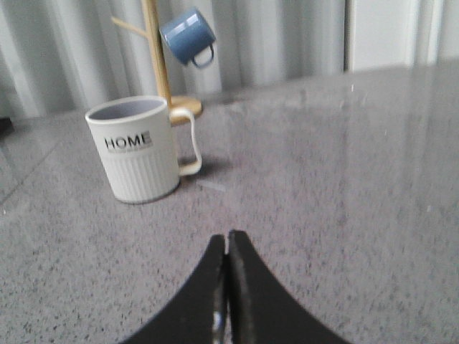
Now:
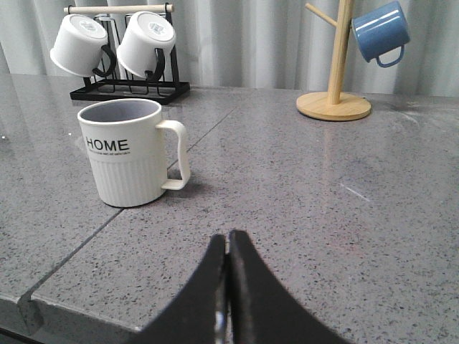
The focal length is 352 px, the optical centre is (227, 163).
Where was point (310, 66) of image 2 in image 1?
[139, 77]
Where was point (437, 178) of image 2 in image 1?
[260, 155]
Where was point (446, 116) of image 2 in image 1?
[264, 100]
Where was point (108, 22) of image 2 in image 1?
out of view
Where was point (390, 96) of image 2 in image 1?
[220, 92]
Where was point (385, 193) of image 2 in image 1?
[219, 180]
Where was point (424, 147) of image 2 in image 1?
[249, 131]
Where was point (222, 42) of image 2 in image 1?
[38, 67]
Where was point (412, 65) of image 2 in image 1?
[230, 62]
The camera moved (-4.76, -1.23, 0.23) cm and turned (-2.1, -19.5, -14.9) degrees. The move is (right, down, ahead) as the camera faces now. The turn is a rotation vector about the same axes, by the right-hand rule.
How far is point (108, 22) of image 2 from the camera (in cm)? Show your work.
Same point in image 1: out of view, so can't triangulate
Depth by eye ≈ 75.1 cm
